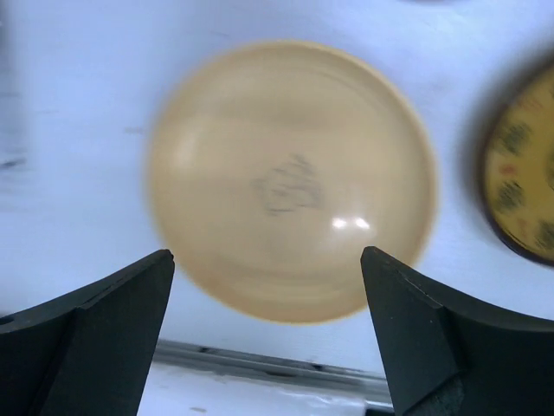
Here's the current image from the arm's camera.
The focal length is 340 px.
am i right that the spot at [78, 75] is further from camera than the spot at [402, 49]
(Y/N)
Y.
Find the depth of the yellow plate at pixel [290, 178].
25.6 centimeters.
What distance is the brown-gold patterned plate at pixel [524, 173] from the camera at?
22.8 centimeters.
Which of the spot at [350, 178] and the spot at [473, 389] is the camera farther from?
The spot at [350, 178].
